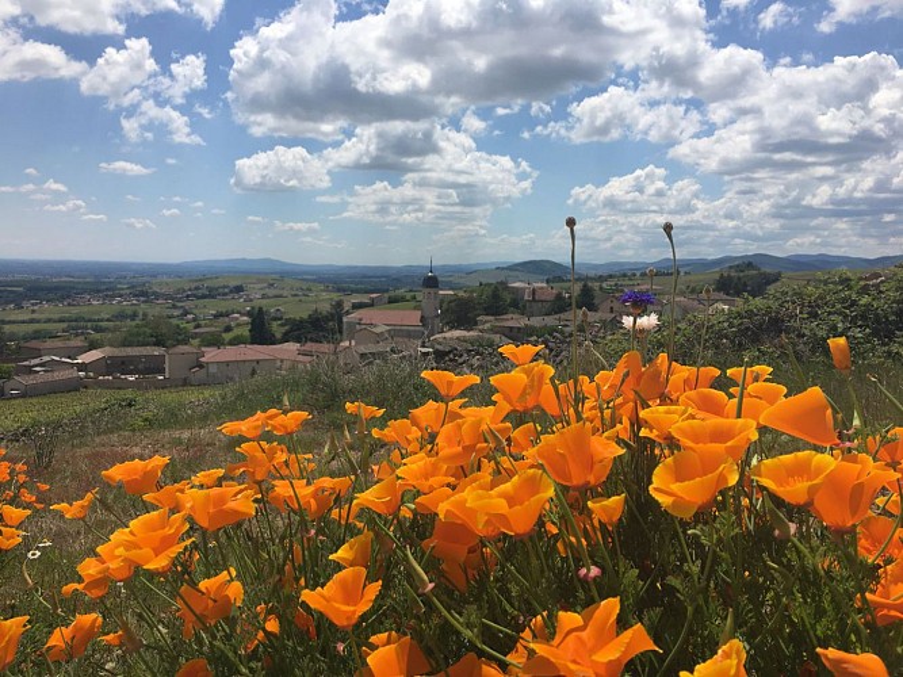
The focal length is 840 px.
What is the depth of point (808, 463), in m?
1.16
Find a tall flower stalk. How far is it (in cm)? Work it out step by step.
Position in the image: (673, 322)
Opposite edges: (669, 221), (669, 377)
Size in the image = 377 - 221 = 156 px
Physical size ≈ 22.0 cm
Distance = focal length * physical size / size in the image = 840 * 22.0 / 156 = 118.5 cm
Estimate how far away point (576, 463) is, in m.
1.16
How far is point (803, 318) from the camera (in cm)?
155.1
